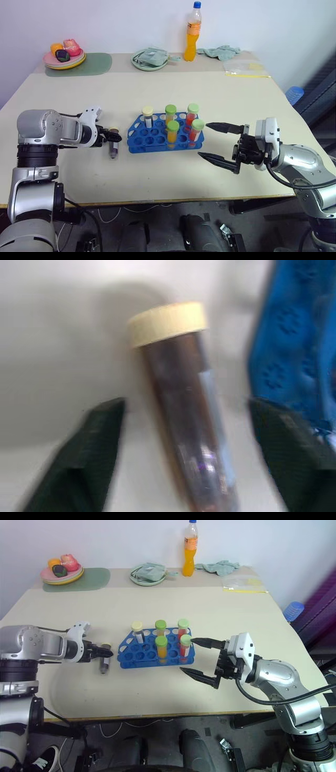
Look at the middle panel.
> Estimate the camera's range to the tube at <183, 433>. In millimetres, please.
I'd estimate 93 mm.
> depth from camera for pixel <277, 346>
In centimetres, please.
I'd estimate 11.3 cm.
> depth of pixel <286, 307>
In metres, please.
It's about 0.110 m away.
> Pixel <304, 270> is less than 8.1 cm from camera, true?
nope
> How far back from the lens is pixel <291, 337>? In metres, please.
About 0.111 m.
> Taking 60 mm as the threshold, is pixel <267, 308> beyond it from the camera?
yep
